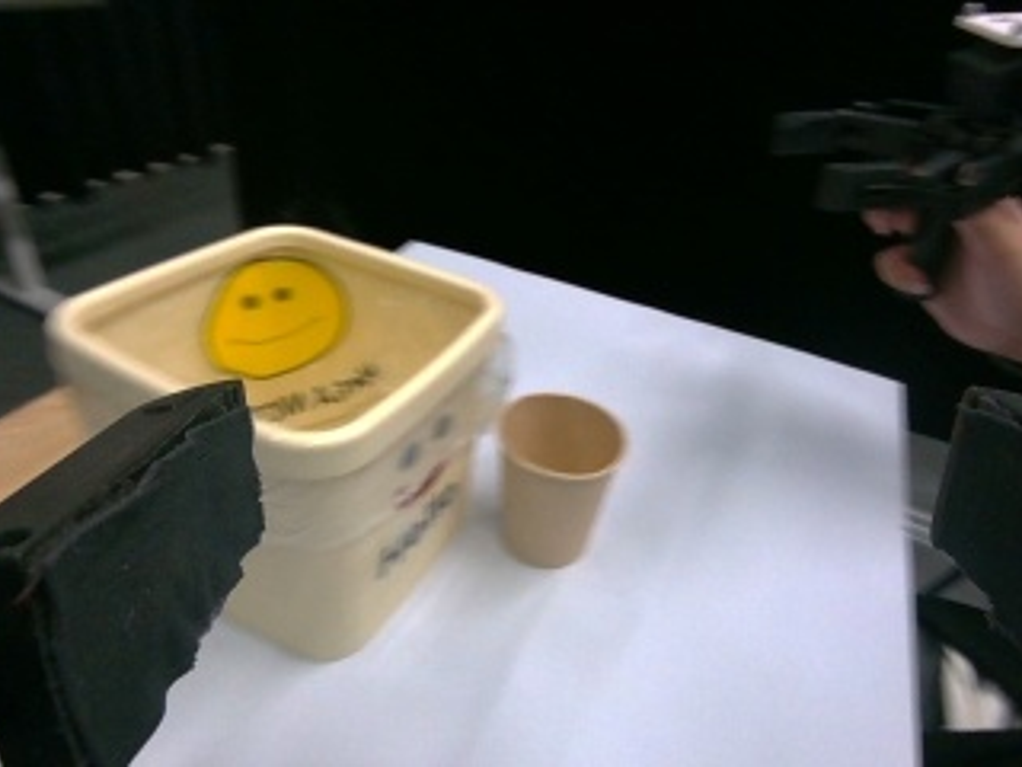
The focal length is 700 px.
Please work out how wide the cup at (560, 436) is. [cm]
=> Something like 5.7 centimetres.
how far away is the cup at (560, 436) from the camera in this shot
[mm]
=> Roughly 425 millimetres.
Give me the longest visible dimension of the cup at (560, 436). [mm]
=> 98 millimetres or so.
